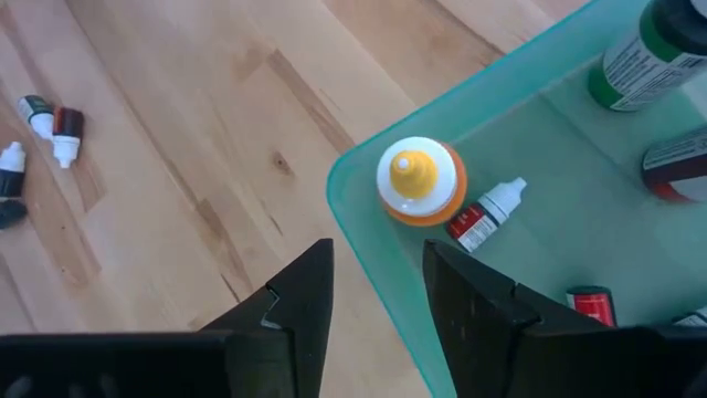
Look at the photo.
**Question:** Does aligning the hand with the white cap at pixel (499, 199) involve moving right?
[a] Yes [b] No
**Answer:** a

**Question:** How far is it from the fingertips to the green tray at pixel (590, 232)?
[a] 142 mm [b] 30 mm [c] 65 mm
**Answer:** a

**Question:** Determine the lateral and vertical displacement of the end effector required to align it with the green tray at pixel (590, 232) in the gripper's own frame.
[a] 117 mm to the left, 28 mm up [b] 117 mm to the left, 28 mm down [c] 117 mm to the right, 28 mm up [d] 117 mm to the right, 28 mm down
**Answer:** d

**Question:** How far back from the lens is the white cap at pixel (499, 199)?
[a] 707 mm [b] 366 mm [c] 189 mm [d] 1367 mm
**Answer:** c

